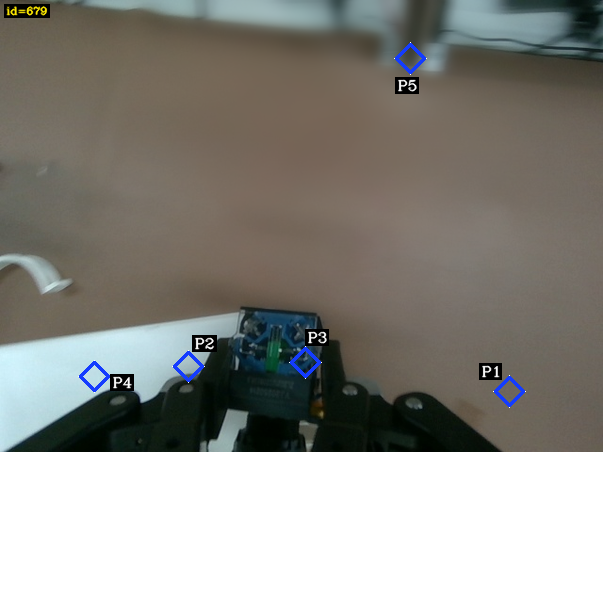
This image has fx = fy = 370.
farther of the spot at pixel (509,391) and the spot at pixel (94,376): spot at pixel (509,391)
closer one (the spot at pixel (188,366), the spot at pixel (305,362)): spot at pixel (305,362)
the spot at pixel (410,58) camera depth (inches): 19
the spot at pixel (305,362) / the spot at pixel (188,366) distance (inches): 6
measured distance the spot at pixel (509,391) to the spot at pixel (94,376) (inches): 17
